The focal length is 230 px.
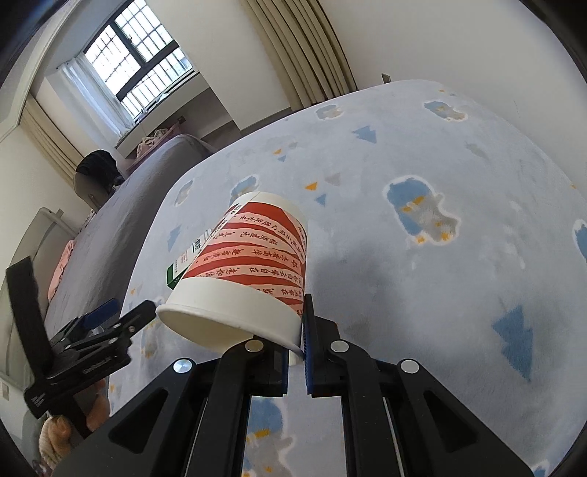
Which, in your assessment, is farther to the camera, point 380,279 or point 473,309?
point 380,279

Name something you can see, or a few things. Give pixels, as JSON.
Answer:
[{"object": "box", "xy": [183, 264]}, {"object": "window", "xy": [136, 62]}]

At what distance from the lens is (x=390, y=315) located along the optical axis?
14.3 centimetres

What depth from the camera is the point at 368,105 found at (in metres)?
0.326

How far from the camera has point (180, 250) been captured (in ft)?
1.004

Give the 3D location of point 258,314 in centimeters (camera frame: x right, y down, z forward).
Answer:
(-1.4, 2.4, 8.1)

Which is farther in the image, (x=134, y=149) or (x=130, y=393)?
(x=134, y=149)

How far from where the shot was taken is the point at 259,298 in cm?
8.6

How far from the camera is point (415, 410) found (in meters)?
0.044

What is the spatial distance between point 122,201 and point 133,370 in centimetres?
72.2

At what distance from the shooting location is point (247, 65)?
4.167ft

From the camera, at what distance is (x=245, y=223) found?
0.361 feet

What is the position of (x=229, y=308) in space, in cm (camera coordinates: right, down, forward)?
(-2.4, 2.1, 7.9)

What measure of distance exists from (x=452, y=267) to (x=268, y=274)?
13.6cm

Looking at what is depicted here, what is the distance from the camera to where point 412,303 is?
14.0cm

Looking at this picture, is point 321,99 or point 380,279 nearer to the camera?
point 380,279

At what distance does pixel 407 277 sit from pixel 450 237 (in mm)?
52

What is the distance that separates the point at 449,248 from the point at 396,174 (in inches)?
4.05
